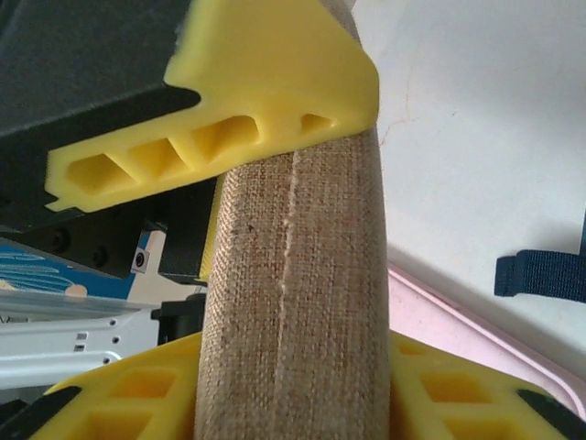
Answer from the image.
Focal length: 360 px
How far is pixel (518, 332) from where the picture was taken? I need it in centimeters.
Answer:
21.8 centimeters.
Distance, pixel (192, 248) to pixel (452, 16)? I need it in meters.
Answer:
0.331 meters.
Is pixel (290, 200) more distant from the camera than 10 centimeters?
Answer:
Nope.
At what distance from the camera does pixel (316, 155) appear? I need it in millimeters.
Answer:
66 millimeters.
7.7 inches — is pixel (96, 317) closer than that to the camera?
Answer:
Nope.
